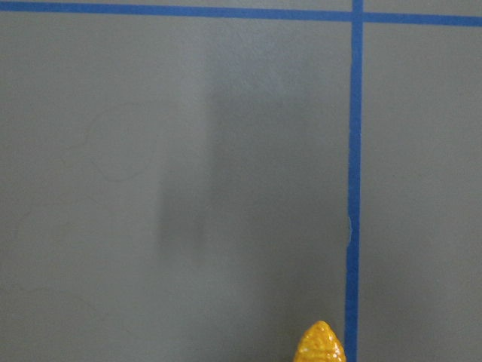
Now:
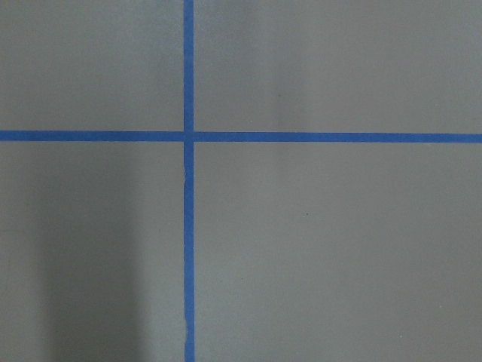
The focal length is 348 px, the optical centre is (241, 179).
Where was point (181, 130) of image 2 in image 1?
[350, 10]
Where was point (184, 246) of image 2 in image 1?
[350, 132]
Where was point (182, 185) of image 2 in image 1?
[349, 66]
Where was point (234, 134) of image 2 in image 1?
[408, 16]
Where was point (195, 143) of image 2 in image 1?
[364, 24]
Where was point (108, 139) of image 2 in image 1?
[273, 17]
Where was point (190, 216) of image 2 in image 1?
[358, 100]
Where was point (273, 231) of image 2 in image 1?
[456, 123]
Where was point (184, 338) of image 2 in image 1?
[347, 240]
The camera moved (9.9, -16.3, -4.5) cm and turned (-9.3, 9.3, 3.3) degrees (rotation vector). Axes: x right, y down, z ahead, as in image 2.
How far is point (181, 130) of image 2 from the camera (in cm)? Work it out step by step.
In image 1: (350, 10)
Lens distortion: small
With the camera's turn undone = (350, 10) rotated by (9.3, -9.3, -3.3) degrees = (286, -63)
Shift in y = -63 - 130 = -193 px
Pixels from centre = -63 - 179 = -242 px
Depth = (focal length * move down - pixels from centre * move ahead) / shift = (348 * (-16.3) - (-242) * (-4.5)) / (-193) = (-5672.4 - 1089) / (-193) = -6761.4 / (-193) = 35.0 cm
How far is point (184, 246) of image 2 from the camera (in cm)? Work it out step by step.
In image 1: (350, 132)
Lens distortion: small
With the camera's turn undone = (350, 132) rotated by (9.3, -9.3, -3.3) degrees = (289, 71)
Shift in y = 71 - 246 = -175 px
Pixels from centre = 71 - 179 = -108 px
Depth = (focal length * move down - pixels from centre * move ahead) / shift = (348 * (-16.3) - (-108) * (-4.5)) / (-175) = (-5672.4 - 486) / (-175) = -6158.4 / (-175) = 35.2 cm
